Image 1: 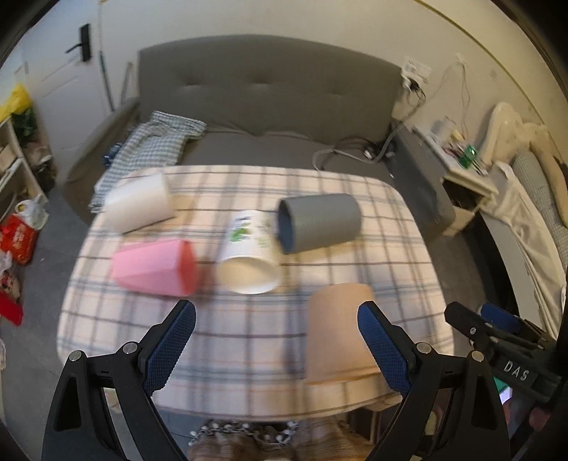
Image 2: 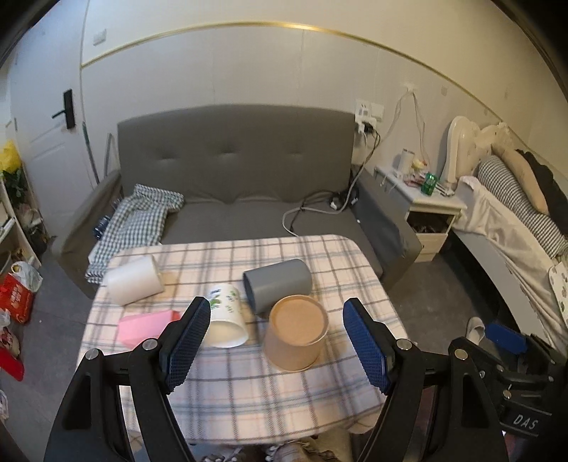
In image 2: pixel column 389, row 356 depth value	65 mm
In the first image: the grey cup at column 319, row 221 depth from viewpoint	253 mm
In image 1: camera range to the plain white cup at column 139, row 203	249 mm
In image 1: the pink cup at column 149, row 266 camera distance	200 mm
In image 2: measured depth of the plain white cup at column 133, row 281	309 mm
